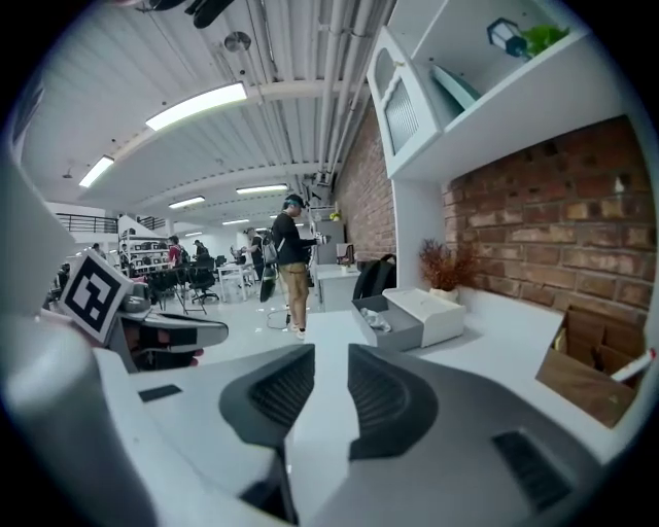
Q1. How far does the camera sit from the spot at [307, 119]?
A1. Maybe 1.730 meters.

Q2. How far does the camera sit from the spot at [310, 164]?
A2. Maybe 2.937 meters.

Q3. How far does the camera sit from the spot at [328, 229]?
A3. Maybe 2.720 meters.

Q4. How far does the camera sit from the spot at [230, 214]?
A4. Maybe 3.607 meters.

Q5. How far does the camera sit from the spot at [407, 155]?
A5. Maybe 0.396 meters.

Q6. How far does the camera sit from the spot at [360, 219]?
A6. Maybe 1.950 meters.

